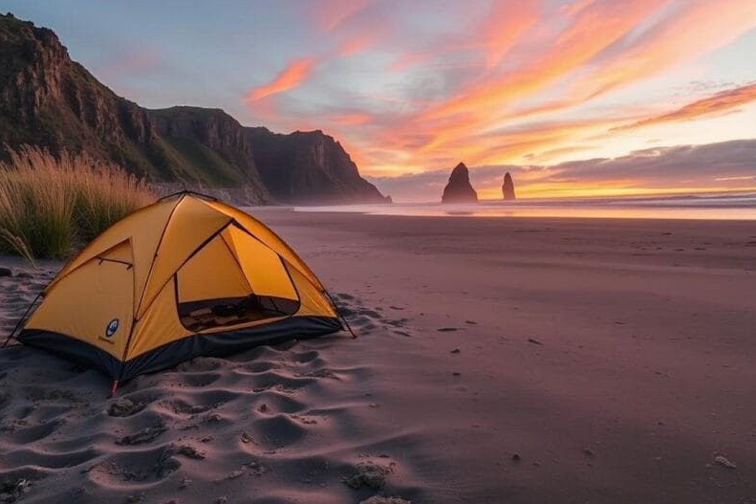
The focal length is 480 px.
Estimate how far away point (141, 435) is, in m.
2.836
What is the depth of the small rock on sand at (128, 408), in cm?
325.4
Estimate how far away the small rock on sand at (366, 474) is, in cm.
229.1
